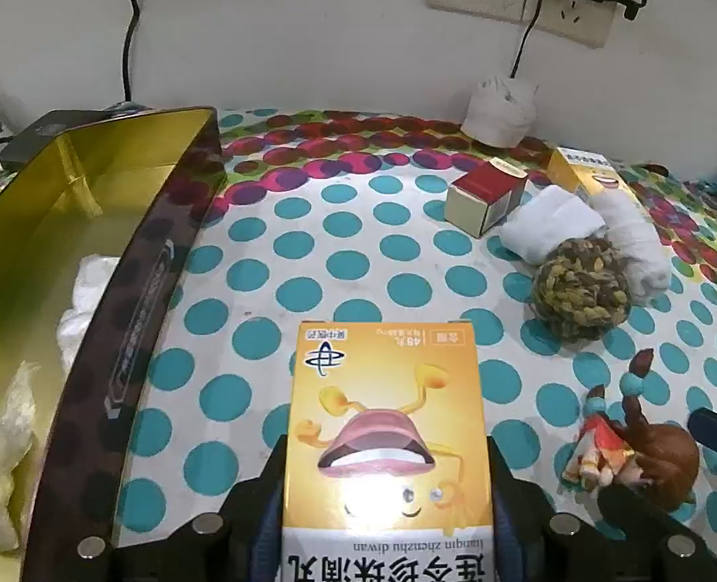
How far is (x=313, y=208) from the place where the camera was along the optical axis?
0.270 metres

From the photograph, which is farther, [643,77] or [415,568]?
[643,77]

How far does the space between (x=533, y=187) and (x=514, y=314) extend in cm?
14.5

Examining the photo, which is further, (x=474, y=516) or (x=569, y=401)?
(x=569, y=401)

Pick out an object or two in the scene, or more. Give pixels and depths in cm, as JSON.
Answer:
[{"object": "white roll", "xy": [499, 109], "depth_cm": 31.3}, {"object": "yellow medicine box", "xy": [385, 407], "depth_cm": 10.0}, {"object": "gold-lined tray", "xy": [58, 193], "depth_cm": 27.2}]

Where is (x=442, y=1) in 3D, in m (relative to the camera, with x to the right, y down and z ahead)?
(0.067, -0.257, 0.290)

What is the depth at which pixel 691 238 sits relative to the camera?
11.29 inches

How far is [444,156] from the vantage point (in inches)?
12.81

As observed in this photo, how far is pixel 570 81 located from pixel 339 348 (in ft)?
1.225

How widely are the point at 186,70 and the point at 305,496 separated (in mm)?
420

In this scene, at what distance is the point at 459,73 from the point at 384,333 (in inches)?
12.93

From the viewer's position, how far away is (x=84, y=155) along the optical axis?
0.277 metres

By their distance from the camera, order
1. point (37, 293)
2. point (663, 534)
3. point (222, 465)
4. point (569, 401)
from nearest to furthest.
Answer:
point (663, 534) → point (222, 465) → point (569, 401) → point (37, 293)

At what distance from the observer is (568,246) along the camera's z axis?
0.624ft

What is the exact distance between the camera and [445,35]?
1.033ft

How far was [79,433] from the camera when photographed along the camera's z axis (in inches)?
4.59

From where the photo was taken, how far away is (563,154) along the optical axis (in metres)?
0.293

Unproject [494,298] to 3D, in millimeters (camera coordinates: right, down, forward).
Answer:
(76, 3, 222)
